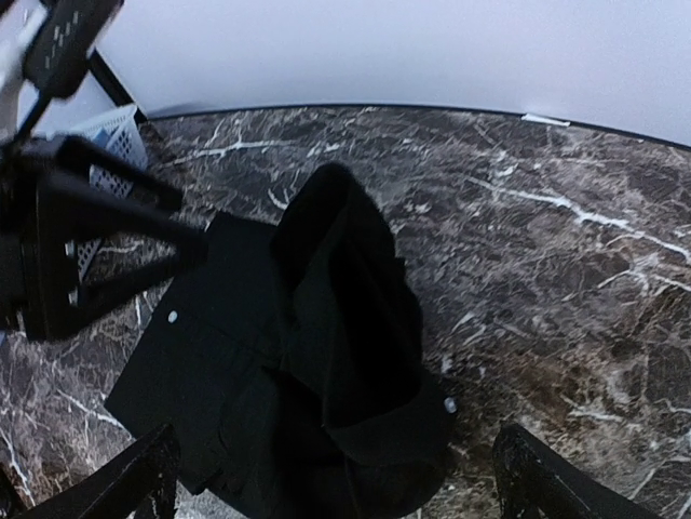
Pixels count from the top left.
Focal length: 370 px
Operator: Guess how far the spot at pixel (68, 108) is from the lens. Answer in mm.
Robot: About 592 mm.
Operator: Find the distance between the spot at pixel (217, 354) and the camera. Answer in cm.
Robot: About 33.9 cm.
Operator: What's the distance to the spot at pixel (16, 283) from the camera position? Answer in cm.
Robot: About 11.1 cm.
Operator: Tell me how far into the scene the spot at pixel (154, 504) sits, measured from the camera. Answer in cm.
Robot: About 7.6 cm.
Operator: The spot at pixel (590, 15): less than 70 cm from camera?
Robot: Yep.
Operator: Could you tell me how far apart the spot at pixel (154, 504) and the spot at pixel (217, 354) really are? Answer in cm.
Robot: About 27.2 cm.
